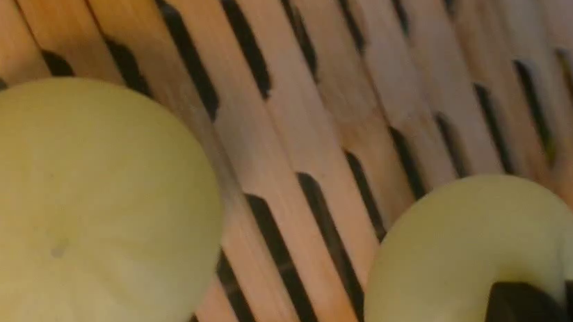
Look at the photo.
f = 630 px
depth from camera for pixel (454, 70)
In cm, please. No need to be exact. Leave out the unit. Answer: 18
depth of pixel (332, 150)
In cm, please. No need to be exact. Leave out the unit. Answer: 17
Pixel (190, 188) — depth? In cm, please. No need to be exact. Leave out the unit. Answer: 13
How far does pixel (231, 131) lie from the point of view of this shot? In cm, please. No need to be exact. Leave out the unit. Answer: 16
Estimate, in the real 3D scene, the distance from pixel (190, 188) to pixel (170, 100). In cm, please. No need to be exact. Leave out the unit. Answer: 3
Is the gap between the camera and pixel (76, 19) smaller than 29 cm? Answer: yes
